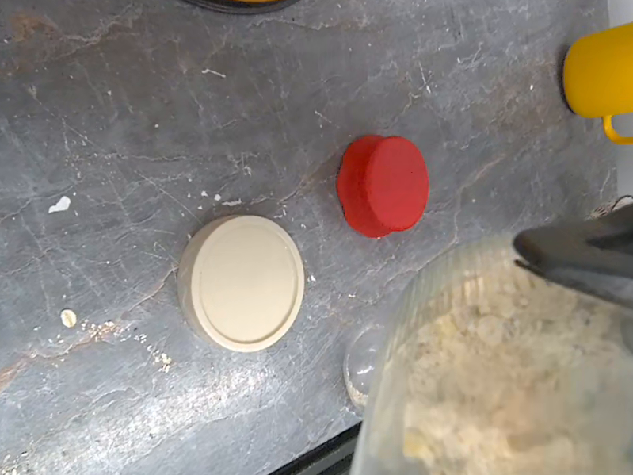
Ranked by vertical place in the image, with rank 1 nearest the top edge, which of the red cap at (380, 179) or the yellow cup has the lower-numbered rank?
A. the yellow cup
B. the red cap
A
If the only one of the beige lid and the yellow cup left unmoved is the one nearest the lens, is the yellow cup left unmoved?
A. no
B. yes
A
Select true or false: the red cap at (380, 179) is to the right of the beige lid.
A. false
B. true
B
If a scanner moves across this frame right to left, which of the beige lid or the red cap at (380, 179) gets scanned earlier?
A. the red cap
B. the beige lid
A
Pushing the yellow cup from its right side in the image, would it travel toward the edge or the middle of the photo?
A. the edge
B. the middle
B
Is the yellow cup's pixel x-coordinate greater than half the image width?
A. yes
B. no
A
